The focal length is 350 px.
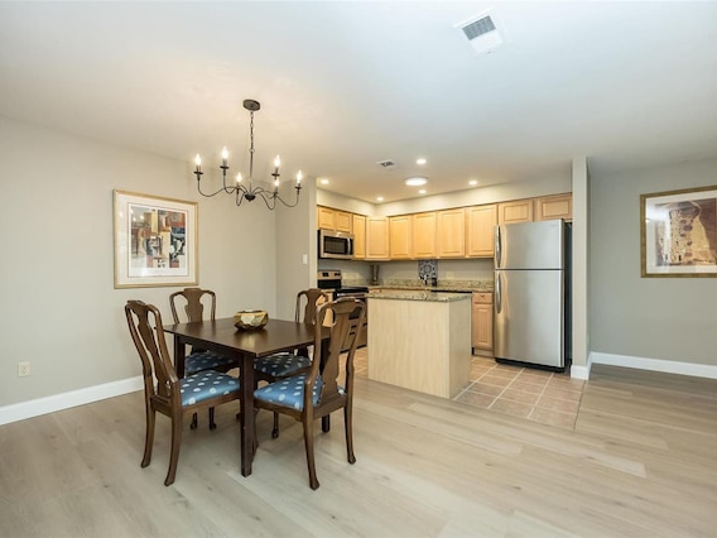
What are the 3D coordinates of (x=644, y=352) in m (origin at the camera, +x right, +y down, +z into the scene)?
(3.47, 1.02, 4.26)

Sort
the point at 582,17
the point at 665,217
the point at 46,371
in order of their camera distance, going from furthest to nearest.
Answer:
the point at 665,217, the point at 46,371, the point at 582,17

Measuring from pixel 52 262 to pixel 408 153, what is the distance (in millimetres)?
3402

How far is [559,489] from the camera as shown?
1.90 m

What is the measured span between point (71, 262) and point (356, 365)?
10.1 feet

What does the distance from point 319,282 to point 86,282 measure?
2.65 meters

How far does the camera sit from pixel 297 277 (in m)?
4.60

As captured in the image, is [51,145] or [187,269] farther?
[187,269]

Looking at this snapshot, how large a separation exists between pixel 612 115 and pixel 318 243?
3.49 metres

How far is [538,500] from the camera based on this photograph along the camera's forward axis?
181 centimetres

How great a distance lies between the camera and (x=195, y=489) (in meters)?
1.89

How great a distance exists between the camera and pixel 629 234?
4316mm

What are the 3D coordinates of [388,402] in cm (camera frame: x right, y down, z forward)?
(27, 120, 316)

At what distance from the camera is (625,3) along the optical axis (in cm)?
162

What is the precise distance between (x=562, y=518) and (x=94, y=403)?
12.0 feet

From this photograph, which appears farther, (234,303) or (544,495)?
(234,303)

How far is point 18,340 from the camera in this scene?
2.81m

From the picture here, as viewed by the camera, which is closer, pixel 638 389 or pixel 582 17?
pixel 582 17

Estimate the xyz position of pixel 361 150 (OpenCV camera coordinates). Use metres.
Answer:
(0.03, -1.20, 3.56)

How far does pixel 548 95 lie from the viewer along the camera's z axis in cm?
244

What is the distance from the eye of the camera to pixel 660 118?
9.25ft

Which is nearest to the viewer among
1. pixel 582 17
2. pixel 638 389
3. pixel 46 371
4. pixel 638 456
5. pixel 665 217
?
pixel 582 17

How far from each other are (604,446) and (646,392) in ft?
5.13
